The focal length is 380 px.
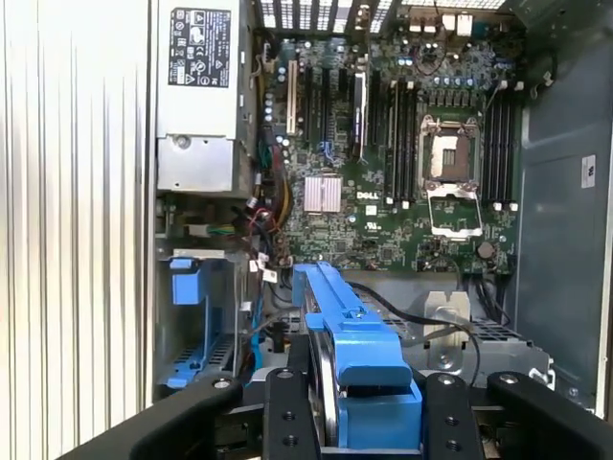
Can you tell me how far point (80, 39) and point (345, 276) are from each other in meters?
0.455

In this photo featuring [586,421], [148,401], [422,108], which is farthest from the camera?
[422,108]

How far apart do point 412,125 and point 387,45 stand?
10.3 centimetres

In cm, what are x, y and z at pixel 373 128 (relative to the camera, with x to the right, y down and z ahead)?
(8.2, -13.1, 46.5)

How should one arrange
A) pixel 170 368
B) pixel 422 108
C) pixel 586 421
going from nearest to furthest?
pixel 586 421 < pixel 170 368 < pixel 422 108

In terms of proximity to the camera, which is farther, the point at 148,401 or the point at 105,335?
the point at 105,335

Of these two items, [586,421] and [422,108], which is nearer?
[586,421]

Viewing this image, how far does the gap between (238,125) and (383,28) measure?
9.39 inches

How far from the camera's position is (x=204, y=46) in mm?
318

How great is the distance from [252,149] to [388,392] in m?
0.362

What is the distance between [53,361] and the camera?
49.7 cm

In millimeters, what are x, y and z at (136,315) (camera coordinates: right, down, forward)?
(-224, 106, 498)

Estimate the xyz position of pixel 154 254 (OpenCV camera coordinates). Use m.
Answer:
(-0.131, 0.016, 0.326)

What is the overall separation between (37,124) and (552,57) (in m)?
0.637

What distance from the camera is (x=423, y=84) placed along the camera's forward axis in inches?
18.57

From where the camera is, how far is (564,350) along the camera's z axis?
38.3 centimetres

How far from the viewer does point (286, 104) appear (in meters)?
0.465

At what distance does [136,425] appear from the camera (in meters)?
0.088

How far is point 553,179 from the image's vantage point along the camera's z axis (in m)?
0.418

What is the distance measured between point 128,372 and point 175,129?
0.349m

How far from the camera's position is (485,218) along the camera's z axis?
19.02 inches

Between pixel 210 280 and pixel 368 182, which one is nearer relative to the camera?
pixel 210 280

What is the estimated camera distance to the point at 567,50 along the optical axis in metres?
0.401
